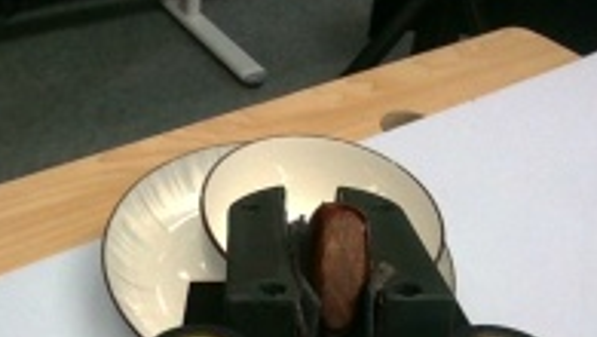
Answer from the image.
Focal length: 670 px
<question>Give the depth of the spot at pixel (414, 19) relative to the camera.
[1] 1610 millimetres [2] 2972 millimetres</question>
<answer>[1]</answer>
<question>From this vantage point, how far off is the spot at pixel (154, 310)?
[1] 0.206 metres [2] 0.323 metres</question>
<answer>[2]</answer>
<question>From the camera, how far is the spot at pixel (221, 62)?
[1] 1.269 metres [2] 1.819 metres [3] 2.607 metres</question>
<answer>[2]</answer>
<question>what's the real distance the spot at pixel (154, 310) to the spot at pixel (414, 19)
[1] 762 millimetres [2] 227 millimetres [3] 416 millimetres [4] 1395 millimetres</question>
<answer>[4]</answer>
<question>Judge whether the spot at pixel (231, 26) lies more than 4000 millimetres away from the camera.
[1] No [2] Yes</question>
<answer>[1]</answer>
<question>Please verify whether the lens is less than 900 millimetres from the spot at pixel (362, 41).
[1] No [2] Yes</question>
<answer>[1]</answer>
